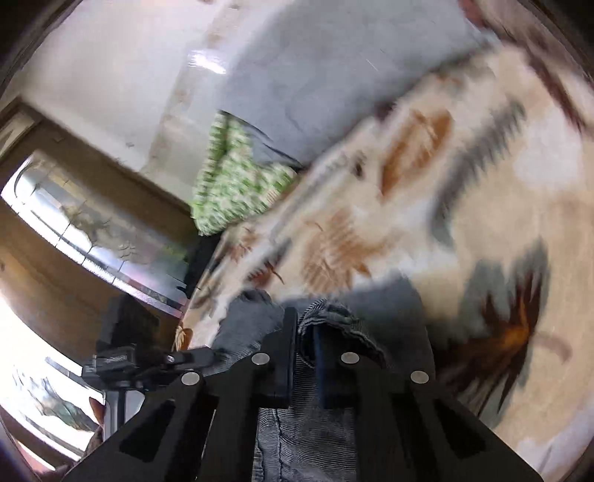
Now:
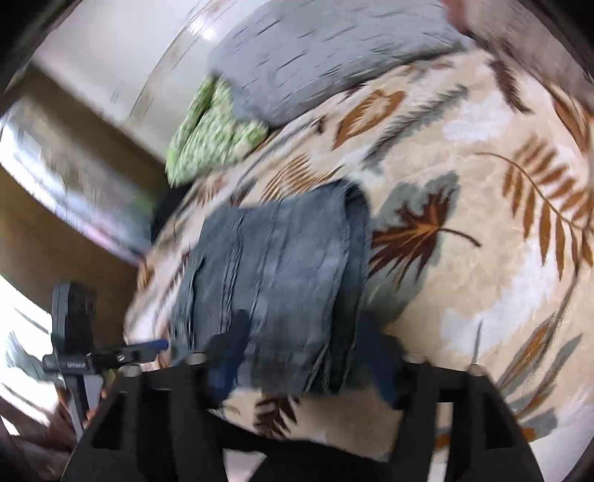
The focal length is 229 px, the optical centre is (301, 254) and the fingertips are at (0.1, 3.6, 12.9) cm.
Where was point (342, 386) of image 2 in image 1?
out of view
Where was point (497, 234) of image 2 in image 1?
[588, 340]
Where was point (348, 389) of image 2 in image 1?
out of view
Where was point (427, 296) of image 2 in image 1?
[508, 427]
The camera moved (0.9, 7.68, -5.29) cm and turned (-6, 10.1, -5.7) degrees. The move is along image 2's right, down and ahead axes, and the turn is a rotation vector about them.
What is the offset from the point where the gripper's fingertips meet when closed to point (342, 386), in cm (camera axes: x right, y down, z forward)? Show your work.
In image 1: out of view, so can't triangulate
Depth ≈ 13.0 cm
Right of the camera ≈ 2.7 cm
Down from the camera ≈ 8.7 cm
From the fingertips = (right, down, depth) − fingertips = (2.7, 8.7, 13.0) − (0.1, 3.6, 12.9) = (2.6, 5.1, 0.1) cm
If I closed now, would that point be between the fingertips? no
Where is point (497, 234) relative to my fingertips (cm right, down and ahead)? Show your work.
In image 1: (588, 340)
Lens distortion: too large to triangulate
Depth ≈ 12.5 cm
Right of the camera ≈ 14.9 cm
Down from the camera ≈ -1.5 cm
From the fingertips = (right, down, depth) − fingertips = (14.9, -1.5, 12.5) − (0.1, 3.6, 12.9) = (14.8, -5.1, -0.4) cm
If I closed now, would that point be between the fingertips? no
